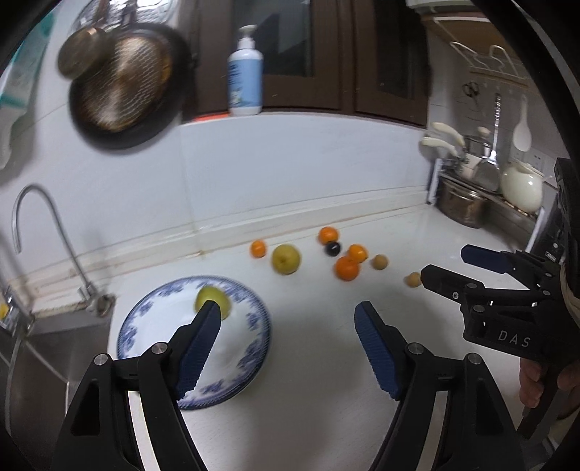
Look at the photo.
Is it the case that pixel column 316, row 89 lies farther from the camera than pixel column 103, row 263? Yes or no?
Yes.
Tell me the distance from the camera to pixel column 217, row 315.
About 11 cm.
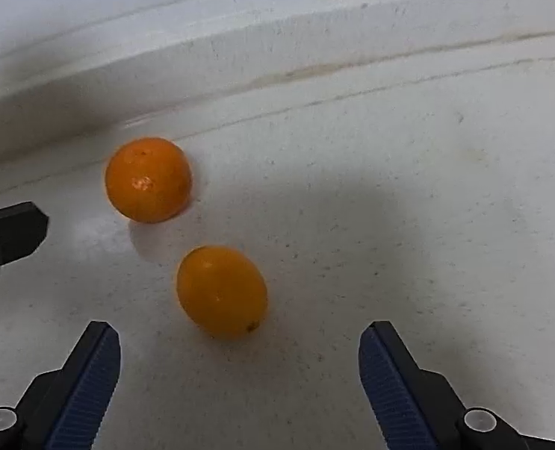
Is it the case that pixel column 190, row 332 lies farther from the camera than pixel column 263, row 207? Yes or no?
No.
Tell me the distance from the camera to pixel column 234, row 401.
About 16 cm.
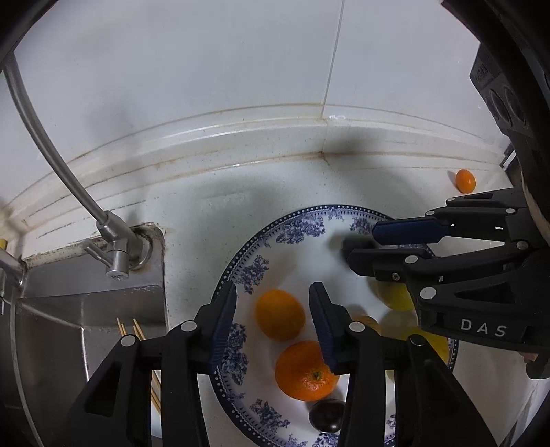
Is it the case that pixel column 301, row 403 lies farther from the camera than pixel column 334, row 250? Yes or no?
No.
Tell me the distance from the camera to pixel column 152, row 89.
About 13 cm.
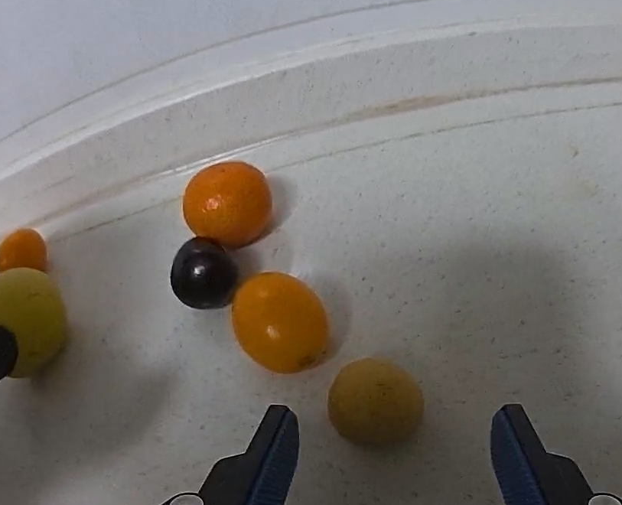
Is it the case that pixel column 334, row 428 lies farther from the camera than pixel column 256, row 269? Yes or no?
No.
Tell me the distance from the camera to pixel column 512, row 369.
About 15 cm.
